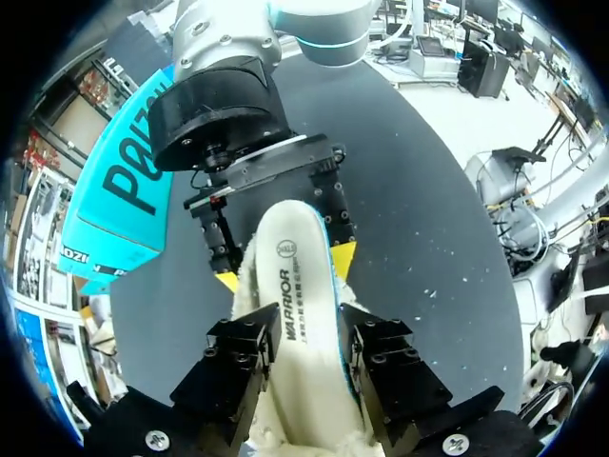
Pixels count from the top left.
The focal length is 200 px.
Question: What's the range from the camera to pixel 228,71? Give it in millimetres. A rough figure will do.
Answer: Somewhere near 68 millimeters.

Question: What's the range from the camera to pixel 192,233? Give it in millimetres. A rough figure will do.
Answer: Somewhere near 227 millimeters.

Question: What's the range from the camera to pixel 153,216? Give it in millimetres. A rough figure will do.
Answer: Somewhere near 233 millimeters.

